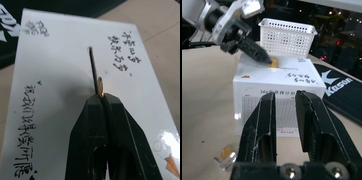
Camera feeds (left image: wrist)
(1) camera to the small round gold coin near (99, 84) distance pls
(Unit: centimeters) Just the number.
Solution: 11.3
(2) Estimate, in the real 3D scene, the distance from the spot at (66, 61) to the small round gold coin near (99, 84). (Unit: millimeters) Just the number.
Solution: 35
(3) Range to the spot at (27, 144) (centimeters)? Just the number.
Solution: 8.9
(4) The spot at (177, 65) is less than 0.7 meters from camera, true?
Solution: yes
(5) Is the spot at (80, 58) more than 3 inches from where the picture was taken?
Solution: yes
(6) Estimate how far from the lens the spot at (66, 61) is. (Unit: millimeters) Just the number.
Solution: 123
